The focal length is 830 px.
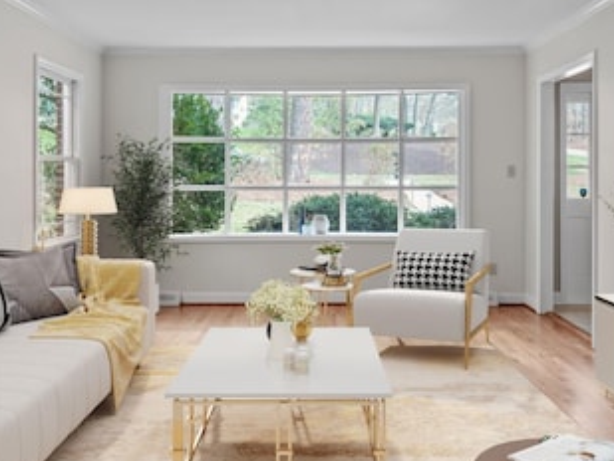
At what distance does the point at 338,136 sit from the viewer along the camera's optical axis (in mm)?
8319

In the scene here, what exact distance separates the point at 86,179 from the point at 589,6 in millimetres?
4596

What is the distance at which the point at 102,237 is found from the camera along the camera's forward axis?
8033 mm

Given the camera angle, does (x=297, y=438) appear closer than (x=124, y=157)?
Yes

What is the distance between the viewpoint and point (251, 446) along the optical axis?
397 cm

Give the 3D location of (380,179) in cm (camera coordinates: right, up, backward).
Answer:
(74, 52, -835)

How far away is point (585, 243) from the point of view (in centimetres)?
803

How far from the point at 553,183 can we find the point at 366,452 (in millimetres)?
4621

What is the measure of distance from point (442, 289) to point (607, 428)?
6.59 ft

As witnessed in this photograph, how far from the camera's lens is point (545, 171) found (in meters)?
7.58

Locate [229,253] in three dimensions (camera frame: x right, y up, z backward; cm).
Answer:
(-77, -22, -825)

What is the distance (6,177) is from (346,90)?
3704 millimetres

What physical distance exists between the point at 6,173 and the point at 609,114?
13.6 ft

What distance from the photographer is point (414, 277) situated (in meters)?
6.20

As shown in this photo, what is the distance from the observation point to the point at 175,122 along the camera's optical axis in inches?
325

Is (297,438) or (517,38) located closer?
(297,438)

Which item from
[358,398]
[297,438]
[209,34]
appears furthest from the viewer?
[209,34]

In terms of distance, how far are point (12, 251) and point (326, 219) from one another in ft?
11.4

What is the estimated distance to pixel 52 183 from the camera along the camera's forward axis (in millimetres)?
6898

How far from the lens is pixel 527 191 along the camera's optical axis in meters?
8.05

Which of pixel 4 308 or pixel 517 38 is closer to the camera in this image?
pixel 4 308

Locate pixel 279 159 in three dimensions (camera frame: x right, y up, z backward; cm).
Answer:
(-28, 72, -836)

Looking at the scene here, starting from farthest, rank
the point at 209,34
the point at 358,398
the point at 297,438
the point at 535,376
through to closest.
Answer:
the point at 209,34 → the point at 535,376 → the point at 297,438 → the point at 358,398
